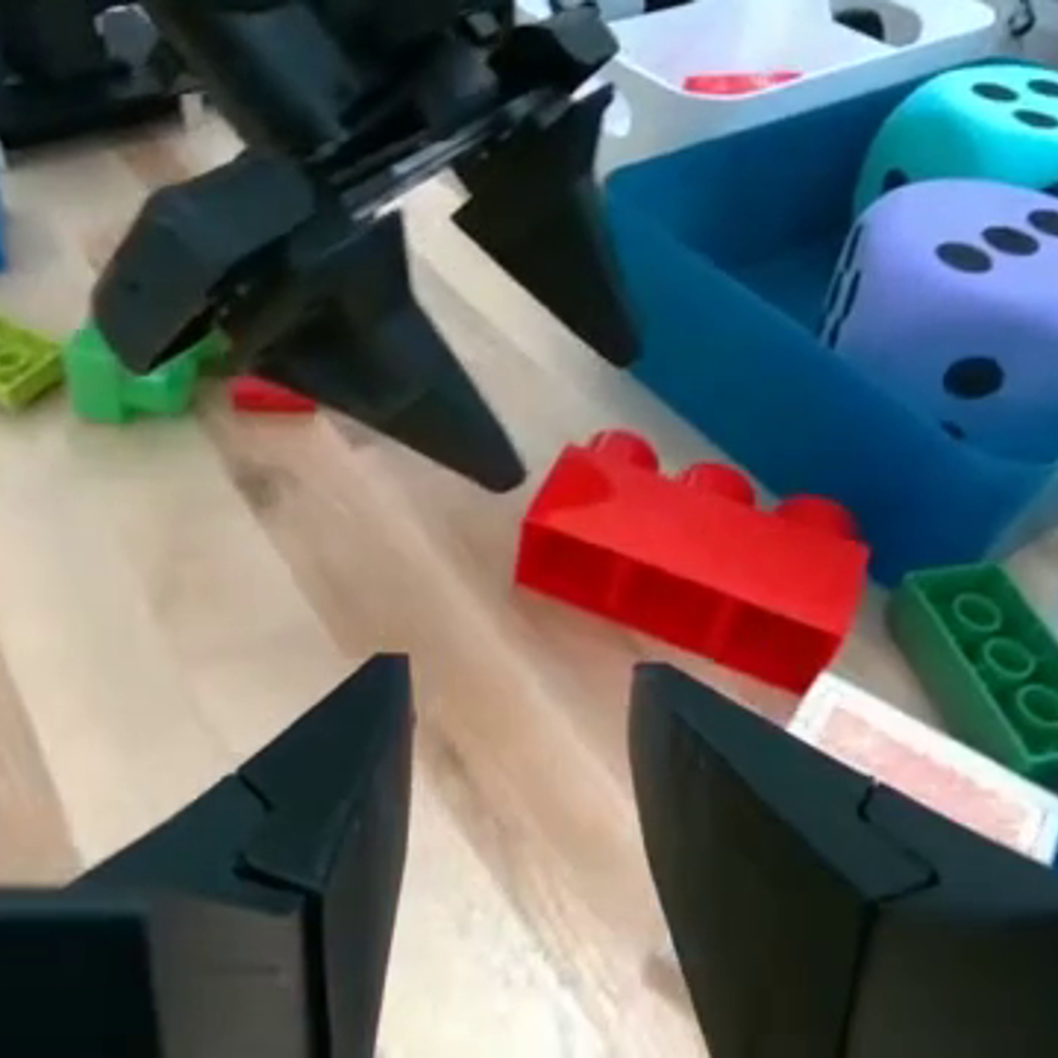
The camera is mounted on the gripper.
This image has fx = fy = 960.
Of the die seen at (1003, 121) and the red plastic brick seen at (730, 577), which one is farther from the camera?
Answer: die
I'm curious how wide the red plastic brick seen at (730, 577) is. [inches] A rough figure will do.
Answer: 2
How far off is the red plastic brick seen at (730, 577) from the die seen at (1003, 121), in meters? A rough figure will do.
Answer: 0.23
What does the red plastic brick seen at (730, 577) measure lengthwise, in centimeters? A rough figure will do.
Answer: 9
